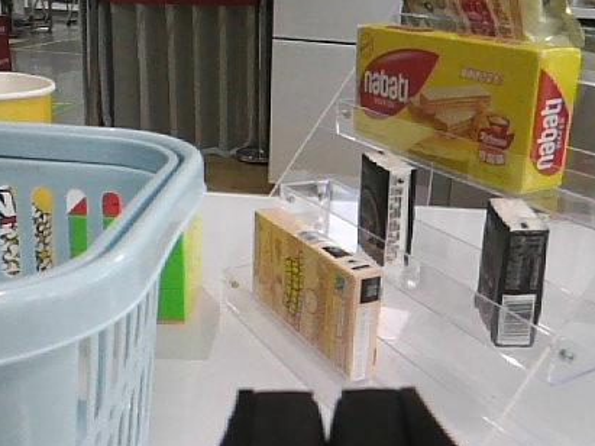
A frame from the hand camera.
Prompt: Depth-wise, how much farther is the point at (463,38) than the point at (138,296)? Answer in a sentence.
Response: The point at (463,38) is 0.251 meters farther back.

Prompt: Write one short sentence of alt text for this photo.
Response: Small cartons and a yellow Nabati box sit on a clear tiered rack beside a light blue plastic basket.

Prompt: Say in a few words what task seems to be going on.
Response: Moving packaged goods between rack and basket

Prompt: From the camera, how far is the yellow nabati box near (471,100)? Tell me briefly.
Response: 0.483 meters from the camera.

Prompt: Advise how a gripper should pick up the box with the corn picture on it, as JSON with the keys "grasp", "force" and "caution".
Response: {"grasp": "pinch across its narrow thickness from above", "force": "gentle, to avoid crushing the carton", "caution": "lift it clear of the transparent rack's edge before moving sideways"}

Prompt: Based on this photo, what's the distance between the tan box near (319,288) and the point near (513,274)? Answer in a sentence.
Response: I'd say 0.160 meters.

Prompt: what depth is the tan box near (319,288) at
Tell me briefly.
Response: 0.512 meters.

